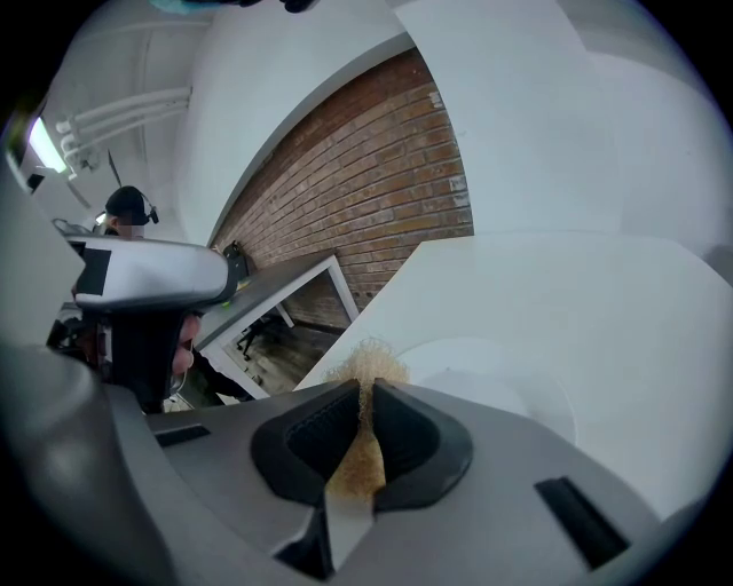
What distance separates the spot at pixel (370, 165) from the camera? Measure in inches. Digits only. 23.6
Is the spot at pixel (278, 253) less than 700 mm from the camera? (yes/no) no
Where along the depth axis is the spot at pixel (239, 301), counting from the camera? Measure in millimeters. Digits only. 691
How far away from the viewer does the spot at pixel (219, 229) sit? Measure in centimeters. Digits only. 172.7
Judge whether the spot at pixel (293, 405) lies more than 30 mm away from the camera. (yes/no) yes
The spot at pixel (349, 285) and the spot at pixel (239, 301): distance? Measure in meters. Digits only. 0.611
